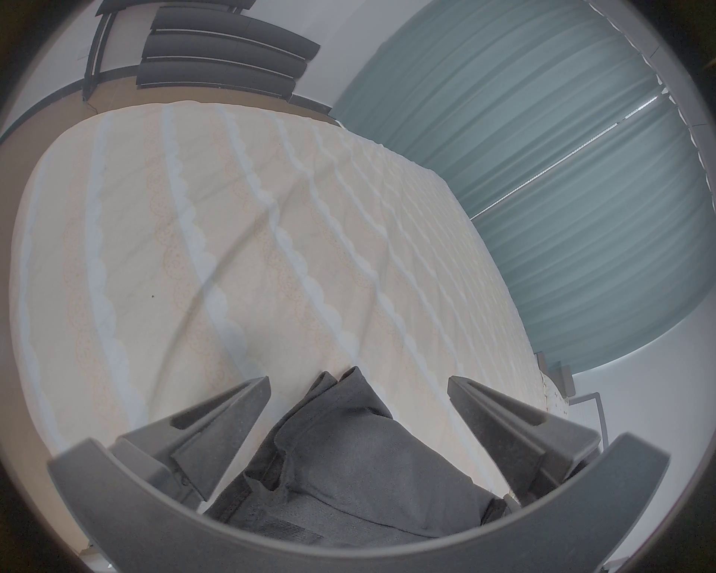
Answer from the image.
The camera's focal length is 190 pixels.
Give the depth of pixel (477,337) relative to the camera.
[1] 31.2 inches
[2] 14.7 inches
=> 2
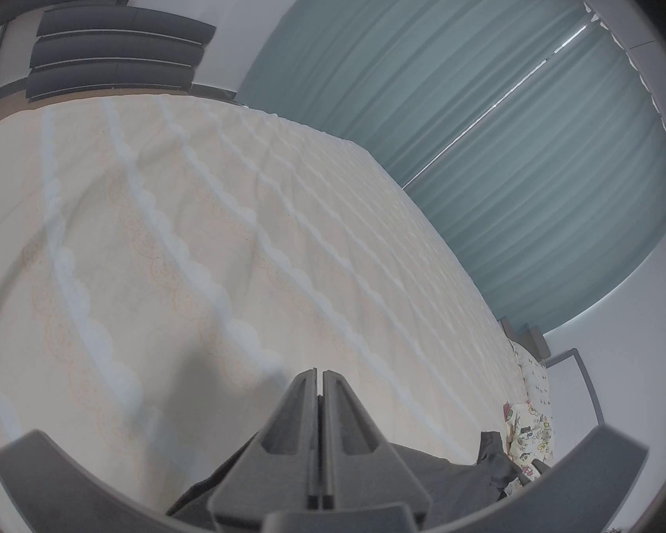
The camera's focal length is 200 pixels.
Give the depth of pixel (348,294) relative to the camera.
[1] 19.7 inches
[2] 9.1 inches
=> 2
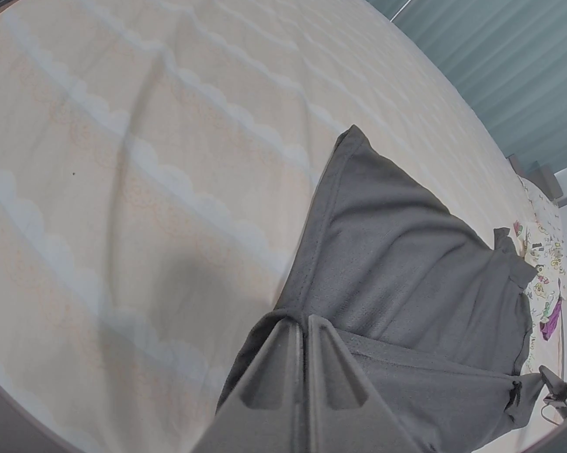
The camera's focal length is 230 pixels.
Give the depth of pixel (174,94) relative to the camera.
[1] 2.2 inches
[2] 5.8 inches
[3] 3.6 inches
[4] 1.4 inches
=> 2
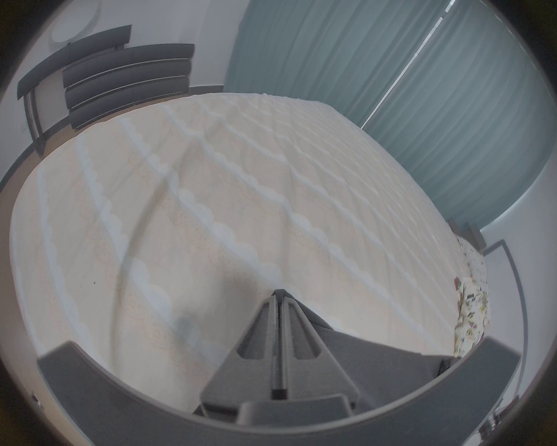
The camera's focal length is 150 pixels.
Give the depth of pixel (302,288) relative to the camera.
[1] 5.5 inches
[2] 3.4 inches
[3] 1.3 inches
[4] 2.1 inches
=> 1
